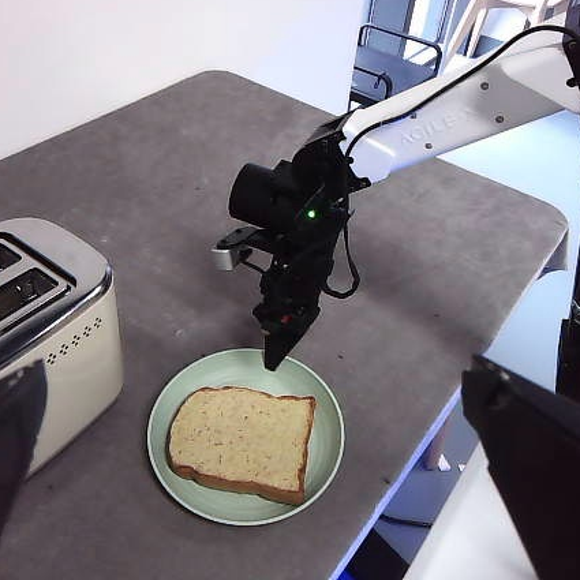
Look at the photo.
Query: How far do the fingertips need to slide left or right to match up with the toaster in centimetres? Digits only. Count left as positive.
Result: 18.2
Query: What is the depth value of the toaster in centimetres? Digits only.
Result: 52.7
